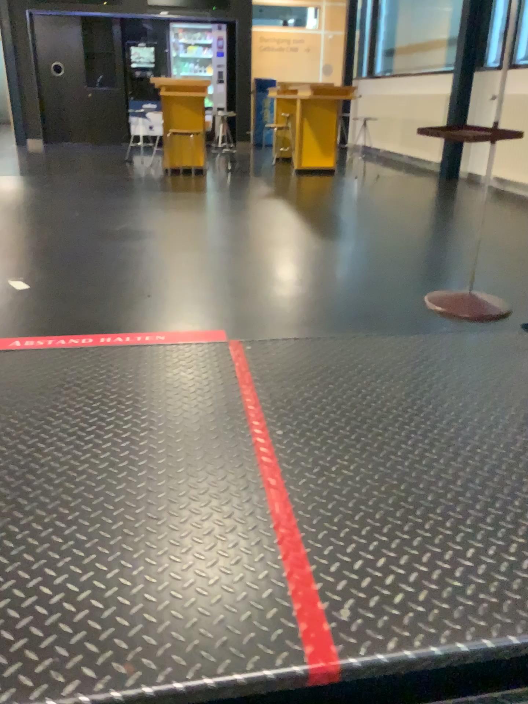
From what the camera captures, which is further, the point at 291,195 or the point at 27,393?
the point at 291,195

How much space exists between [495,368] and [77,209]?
3.33 meters

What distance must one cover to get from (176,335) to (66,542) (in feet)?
3.35

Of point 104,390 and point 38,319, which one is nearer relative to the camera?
point 104,390

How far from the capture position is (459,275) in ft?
9.20

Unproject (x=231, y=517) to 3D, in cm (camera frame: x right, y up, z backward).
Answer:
(-7, -35, -119)

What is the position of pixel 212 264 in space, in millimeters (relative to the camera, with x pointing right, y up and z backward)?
(-260, 408, -2936)

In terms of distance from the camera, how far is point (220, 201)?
4566 mm

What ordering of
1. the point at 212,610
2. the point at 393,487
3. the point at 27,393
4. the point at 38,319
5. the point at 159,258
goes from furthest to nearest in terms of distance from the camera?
the point at 159,258 → the point at 38,319 → the point at 27,393 → the point at 393,487 → the point at 212,610

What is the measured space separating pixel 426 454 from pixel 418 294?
128 centimetres

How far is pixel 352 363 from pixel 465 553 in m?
0.86

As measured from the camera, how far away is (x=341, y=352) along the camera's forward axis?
197 centimetres

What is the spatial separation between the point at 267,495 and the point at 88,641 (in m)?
0.47

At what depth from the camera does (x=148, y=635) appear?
92cm

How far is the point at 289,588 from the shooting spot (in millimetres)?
1013

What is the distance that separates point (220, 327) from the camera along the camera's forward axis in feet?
7.02

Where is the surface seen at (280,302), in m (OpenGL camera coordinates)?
(0.07, 0.17, -2.42)

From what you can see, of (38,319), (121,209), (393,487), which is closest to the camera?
(393,487)

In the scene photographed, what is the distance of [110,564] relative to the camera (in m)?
1.06

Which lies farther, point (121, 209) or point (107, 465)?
point (121, 209)

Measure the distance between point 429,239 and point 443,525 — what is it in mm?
2628

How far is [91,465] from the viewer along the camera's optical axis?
1.34m

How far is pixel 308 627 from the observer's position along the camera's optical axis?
3.07 ft
